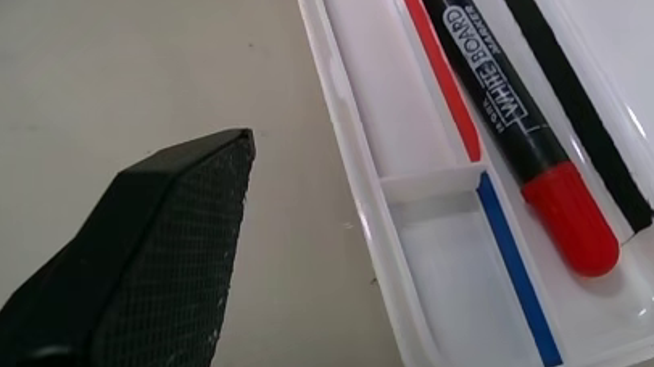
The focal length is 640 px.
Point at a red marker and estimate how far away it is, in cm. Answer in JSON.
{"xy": [551, 184], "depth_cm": 19.7}
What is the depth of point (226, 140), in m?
0.095
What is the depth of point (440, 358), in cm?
16.4
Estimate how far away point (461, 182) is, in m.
0.203
